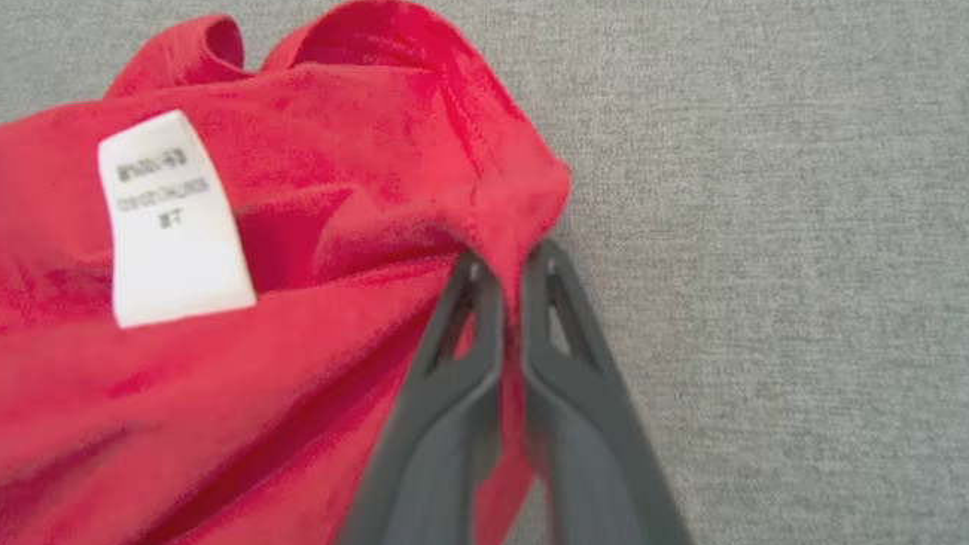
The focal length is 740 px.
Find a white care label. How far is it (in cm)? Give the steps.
Pixel: (171, 222)
Opposite edges: (112, 227), (229, 205)
Span in the image = √((229 − 112)² + (227 − 205)²) = 119 px
Actual span ≈ 2.4 cm
Distance = focal length × actual span / span in the image = 740 × 2.4 / 119 = 14.9 cm
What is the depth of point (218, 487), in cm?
13.8
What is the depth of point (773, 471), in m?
0.153
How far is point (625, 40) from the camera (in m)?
0.206
